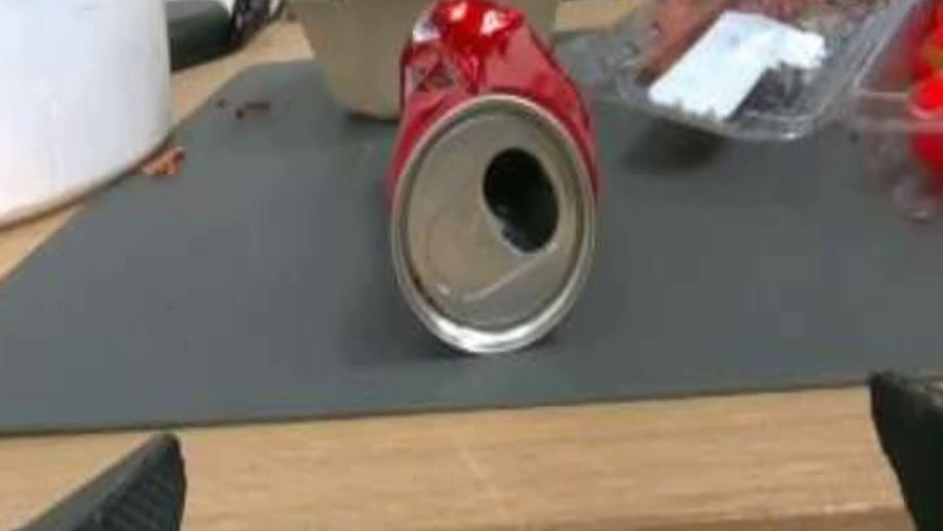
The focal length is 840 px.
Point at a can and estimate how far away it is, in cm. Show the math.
Position in the image: (495, 178)
Opposite edges: (391, 168), (599, 182)
Apparent size = sqrt((599 - 391)^2 + (182 - 168)^2) = 208 px
True size ≈ 5.2 cm
Distance = focal length * true size / apparent size = 840 * 5.2 / 208 = 21.0 cm
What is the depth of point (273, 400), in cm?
22.2
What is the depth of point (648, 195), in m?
0.307
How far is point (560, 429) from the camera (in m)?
0.199
